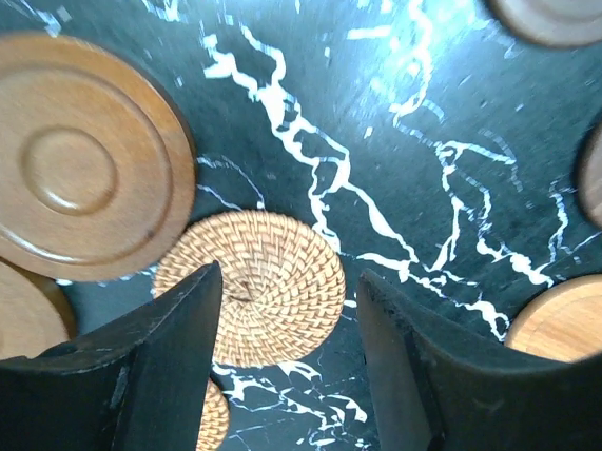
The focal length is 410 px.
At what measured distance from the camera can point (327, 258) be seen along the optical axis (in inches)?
8.28

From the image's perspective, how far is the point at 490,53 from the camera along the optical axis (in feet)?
0.584

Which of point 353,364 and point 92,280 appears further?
point 353,364

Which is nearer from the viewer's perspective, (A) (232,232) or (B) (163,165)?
(B) (163,165)

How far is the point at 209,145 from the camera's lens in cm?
18.4

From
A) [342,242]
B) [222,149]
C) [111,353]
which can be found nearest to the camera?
[111,353]

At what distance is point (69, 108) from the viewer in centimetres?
16.3

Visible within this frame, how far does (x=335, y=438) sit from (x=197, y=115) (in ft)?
0.745

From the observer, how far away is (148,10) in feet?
0.519

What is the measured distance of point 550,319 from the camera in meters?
0.240

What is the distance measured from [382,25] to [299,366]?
0.611 ft

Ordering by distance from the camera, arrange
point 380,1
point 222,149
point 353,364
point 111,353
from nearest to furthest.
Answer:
point 111,353, point 380,1, point 222,149, point 353,364

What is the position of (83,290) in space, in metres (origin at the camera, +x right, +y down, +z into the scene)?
(-0.112, 0.033, 0.210)

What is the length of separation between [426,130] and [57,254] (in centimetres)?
18.0

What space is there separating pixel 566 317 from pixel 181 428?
0.755 ft

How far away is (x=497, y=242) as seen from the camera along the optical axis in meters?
0.221

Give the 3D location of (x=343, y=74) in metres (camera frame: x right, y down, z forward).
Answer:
(0.018, -0.065, 0.176)

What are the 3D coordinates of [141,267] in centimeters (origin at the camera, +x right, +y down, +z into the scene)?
(-7.6, 2.0, 19.5)

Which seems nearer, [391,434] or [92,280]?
[391,434]

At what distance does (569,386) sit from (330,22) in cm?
16.1

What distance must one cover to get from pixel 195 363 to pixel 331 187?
0.362 ft

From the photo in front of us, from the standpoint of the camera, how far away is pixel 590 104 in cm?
19.3

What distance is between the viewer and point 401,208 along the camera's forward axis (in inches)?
8.15
